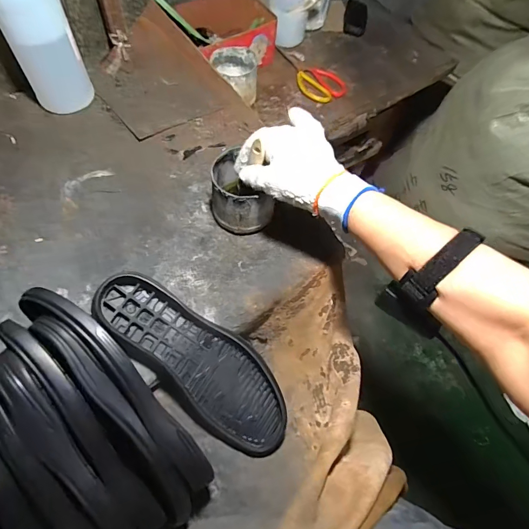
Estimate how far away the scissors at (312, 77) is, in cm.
78.6
